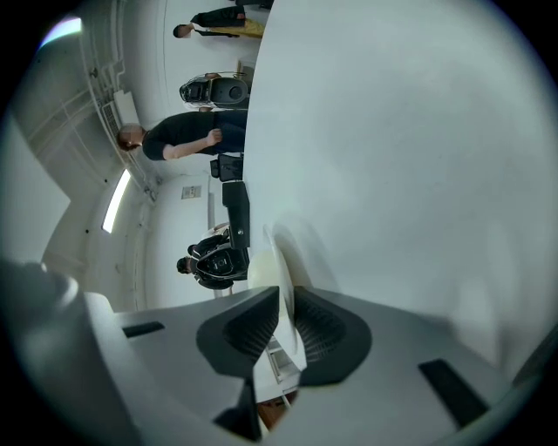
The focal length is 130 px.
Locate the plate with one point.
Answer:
(281,271)

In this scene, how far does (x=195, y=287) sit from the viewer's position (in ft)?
7.482

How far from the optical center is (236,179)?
221.1 cm

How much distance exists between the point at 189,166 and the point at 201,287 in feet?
10.214

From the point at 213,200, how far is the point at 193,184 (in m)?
0.815

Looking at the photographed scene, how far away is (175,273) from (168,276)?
0.586 ft

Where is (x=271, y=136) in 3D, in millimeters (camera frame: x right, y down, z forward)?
(-14, -106, 143)

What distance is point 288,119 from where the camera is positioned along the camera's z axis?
10.0 centimetres

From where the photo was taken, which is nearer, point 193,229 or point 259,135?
point 259,135

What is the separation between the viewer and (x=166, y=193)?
2823mm

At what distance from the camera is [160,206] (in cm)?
264.8

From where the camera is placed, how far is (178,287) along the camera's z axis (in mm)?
2152

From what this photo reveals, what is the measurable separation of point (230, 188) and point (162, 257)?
323.6 centimetres

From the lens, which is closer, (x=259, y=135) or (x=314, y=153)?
(x=314, y=153)

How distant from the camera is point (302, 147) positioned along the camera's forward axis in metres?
0.089

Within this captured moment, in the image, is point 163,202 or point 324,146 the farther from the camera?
point 163,202

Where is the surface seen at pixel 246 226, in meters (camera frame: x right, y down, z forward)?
(-0.125, 0.012, 0.432)
